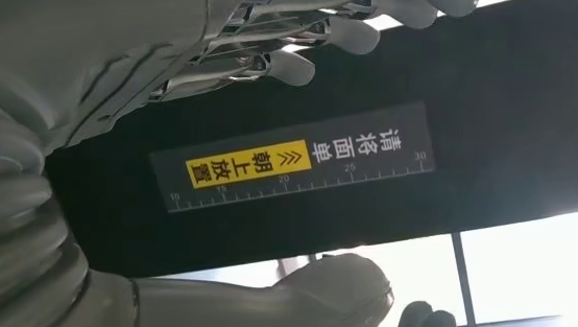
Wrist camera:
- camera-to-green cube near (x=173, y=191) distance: green cube not found
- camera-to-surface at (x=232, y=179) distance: 319 millimeters
